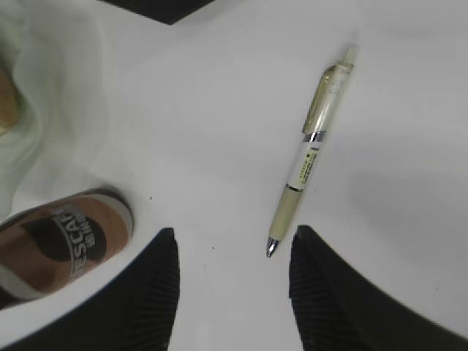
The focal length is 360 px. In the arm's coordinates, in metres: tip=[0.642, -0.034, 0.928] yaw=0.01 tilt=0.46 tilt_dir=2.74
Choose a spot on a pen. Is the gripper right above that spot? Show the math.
Pen: pixel (310, 149)
Spot straight below the gripper: (306, 159)
Error right in the image ~ 0.002 m
Error up in the image ~ 0.007 m
Image right, in the arm's axes = (cos(yaw), sin(yaw)) = (cos(0.01), sin(0.01)) = (1.000, 0.010)
Image up, in the arm's axes = (-sin(yaw), cos(yaw)) = (-0.010, 1.000)
Move = error right * image right + error up * image up = 0.002 * (1.000, 0.010) + 0.007 * (-0.010, 1.000) = (0.002, 0.007) m
Target = tip + move = (0.642, -0.034) + (0.002, 0.007) = (0.644, -0.027) m
Length of the move = sqrt(0.002**2 + 0.007**2) = 0.007 m
Lined up (within 0.02 m)? 0.007 < 0.02, so yes
